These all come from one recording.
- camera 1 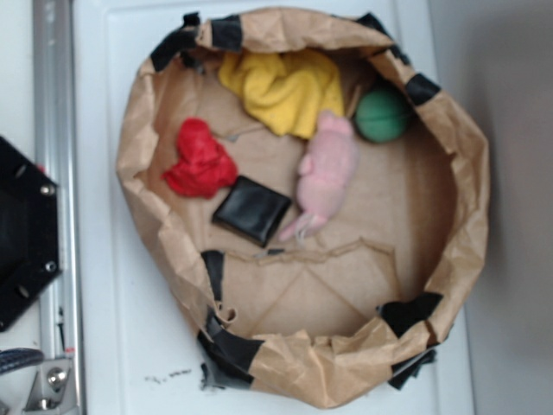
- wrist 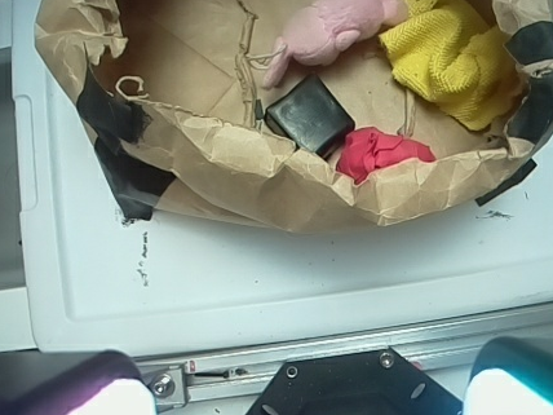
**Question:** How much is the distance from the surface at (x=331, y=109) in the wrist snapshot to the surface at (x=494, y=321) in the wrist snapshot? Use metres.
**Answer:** 0.194 m.

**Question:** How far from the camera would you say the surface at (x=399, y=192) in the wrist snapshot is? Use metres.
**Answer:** 0.210 m.

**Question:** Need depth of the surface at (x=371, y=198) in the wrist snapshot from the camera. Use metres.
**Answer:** 0.210 m.

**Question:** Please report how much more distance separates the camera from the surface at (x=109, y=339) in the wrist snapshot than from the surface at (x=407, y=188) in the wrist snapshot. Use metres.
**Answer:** 0.106 m.

